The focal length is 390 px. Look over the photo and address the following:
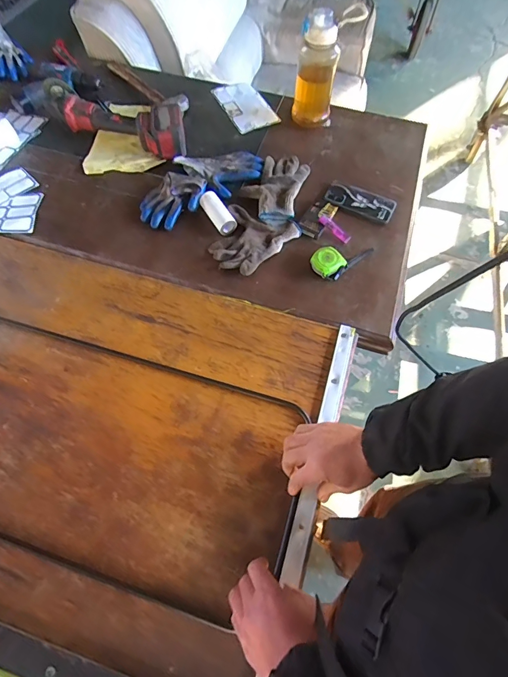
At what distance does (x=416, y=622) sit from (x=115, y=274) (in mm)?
738

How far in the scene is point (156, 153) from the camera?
947 mm

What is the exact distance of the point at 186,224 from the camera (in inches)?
33.61

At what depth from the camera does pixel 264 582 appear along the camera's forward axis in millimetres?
486

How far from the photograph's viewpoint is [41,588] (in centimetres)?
56.9

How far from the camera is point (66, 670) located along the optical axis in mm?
521

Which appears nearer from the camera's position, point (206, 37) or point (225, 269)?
point (225, 269)

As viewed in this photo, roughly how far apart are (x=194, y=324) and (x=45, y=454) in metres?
0.34

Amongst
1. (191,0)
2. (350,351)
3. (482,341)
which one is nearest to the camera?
(350,351)

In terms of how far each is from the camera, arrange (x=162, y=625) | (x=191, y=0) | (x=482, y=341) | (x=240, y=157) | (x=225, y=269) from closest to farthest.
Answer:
(x=162, y=625) < (x=225, y=269) < (x=240, y=157) < (x=191, y=0) < (x=482, y=341)

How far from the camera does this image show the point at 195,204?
862mm

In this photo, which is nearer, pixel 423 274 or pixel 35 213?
pixel 35 213

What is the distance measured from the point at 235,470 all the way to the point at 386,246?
556 millimetres

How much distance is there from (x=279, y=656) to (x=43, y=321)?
66.5 cm

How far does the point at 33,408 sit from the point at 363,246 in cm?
70.8

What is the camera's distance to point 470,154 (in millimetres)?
1920

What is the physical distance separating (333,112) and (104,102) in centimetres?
62.9

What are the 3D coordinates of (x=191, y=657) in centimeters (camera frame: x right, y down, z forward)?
(-8.5, 43.4, 53.4)

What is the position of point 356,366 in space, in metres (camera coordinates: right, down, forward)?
(0.399, 0.109, 1.508)

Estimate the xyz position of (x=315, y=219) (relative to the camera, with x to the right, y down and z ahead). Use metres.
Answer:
(0.135, -0.261, 0.846)

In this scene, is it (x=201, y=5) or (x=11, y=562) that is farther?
(x=201, y=5)

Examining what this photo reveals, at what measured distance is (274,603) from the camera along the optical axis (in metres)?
0.47

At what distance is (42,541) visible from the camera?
590 mm
